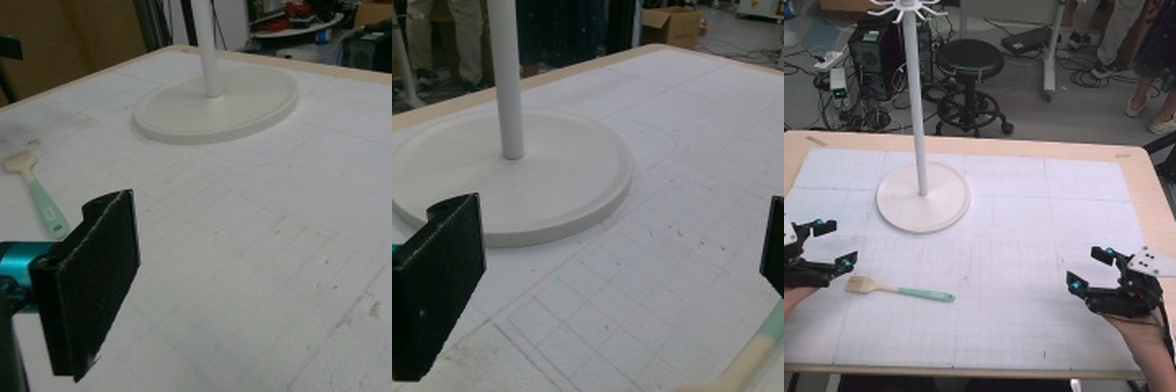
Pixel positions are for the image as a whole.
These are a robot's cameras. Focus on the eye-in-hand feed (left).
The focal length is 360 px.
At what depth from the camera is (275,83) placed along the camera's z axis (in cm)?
44.1

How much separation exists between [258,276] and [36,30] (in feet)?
5.28

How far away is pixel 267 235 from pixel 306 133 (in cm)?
15.2

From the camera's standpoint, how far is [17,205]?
1.151 feet

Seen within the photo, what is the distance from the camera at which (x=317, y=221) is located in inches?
9.69

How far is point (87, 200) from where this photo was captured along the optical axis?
1.090 ft

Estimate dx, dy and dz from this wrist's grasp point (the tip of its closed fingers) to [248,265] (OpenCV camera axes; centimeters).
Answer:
(1.3, 3.8, 11.7)

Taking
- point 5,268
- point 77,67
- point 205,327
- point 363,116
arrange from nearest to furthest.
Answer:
point 5,268, point 205,327, point 363,116, point 77,67

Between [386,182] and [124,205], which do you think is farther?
[386,182]

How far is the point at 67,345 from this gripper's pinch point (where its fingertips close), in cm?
6.5

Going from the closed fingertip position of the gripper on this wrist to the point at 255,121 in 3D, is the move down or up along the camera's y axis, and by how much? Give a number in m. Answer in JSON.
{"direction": "up", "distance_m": 0.084}

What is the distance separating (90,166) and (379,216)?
285 mm

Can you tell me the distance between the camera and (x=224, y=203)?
0.28 metres

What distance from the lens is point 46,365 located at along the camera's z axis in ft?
0.67

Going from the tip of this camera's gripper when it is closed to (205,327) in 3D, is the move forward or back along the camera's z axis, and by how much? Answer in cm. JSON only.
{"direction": "forward", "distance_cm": 8.8}

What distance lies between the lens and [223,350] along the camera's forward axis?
186mm

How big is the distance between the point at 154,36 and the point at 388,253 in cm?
178.5

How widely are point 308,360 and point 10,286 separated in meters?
0.15

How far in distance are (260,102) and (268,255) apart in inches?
9.11

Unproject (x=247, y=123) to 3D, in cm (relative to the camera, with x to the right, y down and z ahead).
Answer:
(5.5, -7.6, 36.9)

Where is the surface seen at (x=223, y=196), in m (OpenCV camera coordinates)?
(0.023, 0.001, 0.292)

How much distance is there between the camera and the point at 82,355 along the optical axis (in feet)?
0.24

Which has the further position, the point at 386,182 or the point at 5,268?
the point at 386,182

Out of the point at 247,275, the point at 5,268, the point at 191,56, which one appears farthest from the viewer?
the point at 191,56

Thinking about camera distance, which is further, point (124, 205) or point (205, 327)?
point (205, 327)

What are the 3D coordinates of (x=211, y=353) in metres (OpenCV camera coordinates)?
(0.008, 0.082, 0.186)

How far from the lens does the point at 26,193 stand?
0.36 metres
